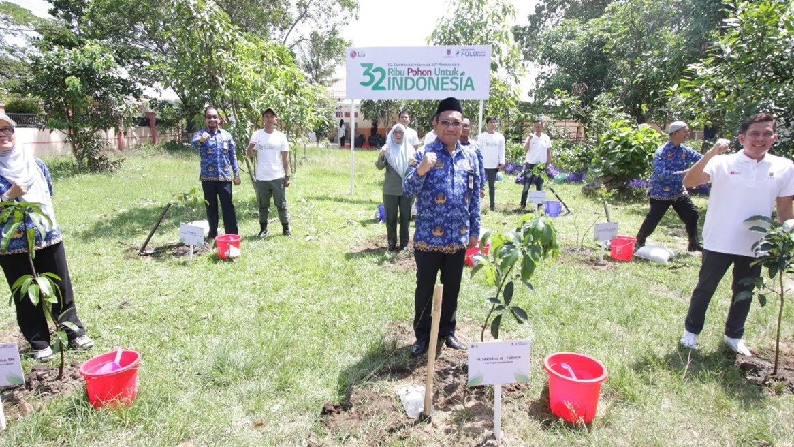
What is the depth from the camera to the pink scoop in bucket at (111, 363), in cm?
292.2
